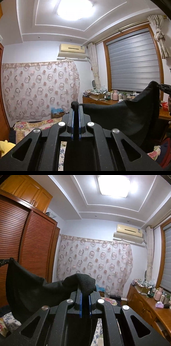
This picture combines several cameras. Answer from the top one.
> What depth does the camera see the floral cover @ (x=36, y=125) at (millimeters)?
About 1079 millimeters from the camera.
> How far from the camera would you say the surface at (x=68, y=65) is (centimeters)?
219.1 centimeters, roughly.
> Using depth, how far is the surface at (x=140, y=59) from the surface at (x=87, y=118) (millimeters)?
Approximately 1821 millimeters.
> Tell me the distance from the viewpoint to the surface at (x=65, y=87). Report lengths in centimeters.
Somewhere near 214.3 centimeters.
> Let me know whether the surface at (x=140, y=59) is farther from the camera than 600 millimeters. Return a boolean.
True
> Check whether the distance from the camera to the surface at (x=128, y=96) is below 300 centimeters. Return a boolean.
True
